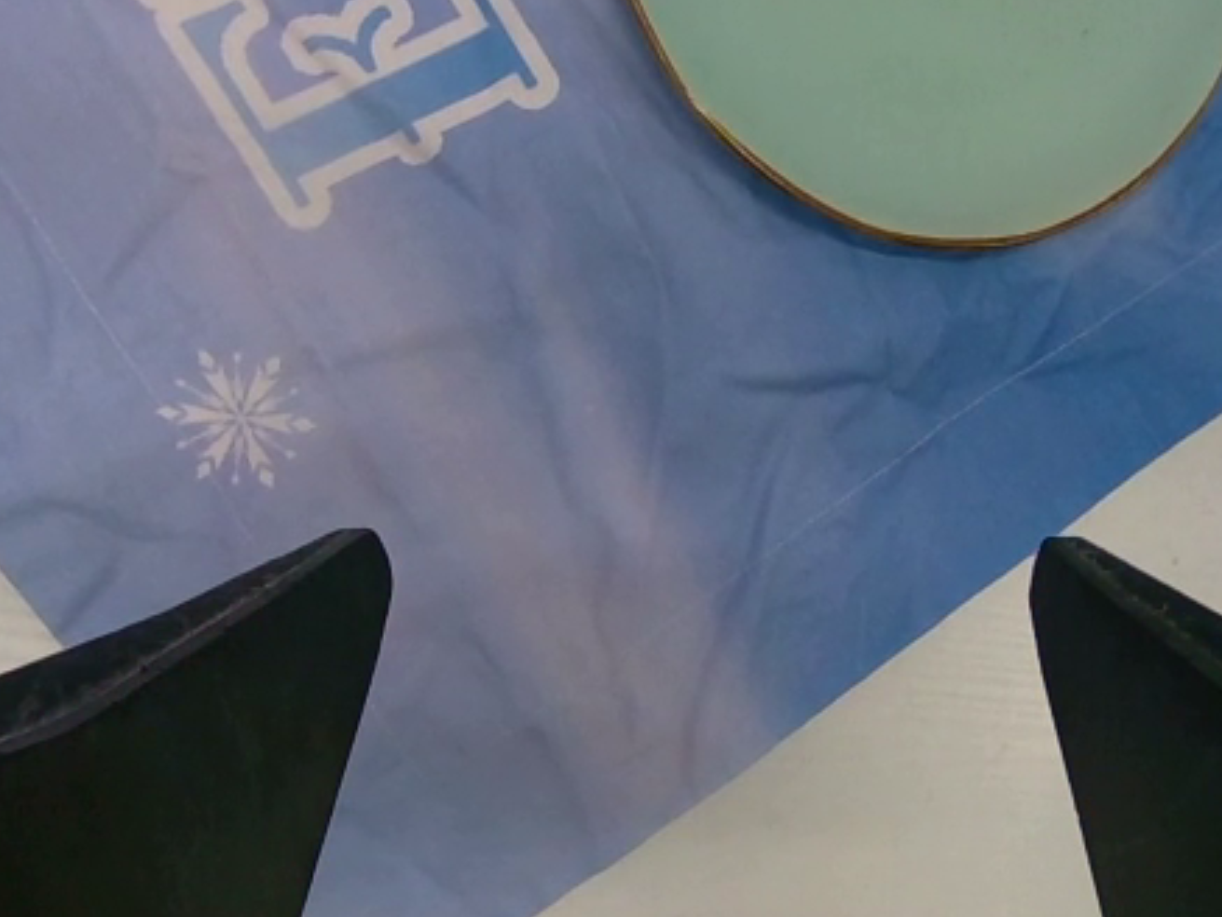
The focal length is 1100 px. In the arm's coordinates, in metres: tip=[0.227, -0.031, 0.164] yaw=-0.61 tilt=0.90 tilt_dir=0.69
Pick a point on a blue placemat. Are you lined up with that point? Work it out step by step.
Blue placemat: at (297, 205)
Going straight down, the gripper lands at: (552, 482)
Gap right in the picture ≈ -0.062 m
Gap up in the picture ≈ 0.070 m
Picture right, in the arm's axes = (cos(yaw), sin(yaw)) = (cos(-0.61), sin(-0.61)) = (0.820, -0.573)
Picture up, in the arm's axes = (-sin(yaw), cos(yaw)) = (0.573, 0.820)
Move = gap right × picture right + gap up × picture up = -0.062 × (0.820, -0.573) + 0.070 × (0.573, 0.820) = (-0.011, 0.093) m
Goal = tip + move = (0.227, -0.031) + (-0.011, 0.093) = (0.216, 0.062) m
Distance to move = √((-0.011)² + 0.093²) = 0.094 m
Lined up (within 0.02 m)? 0.094 ≥ 0.02, so no
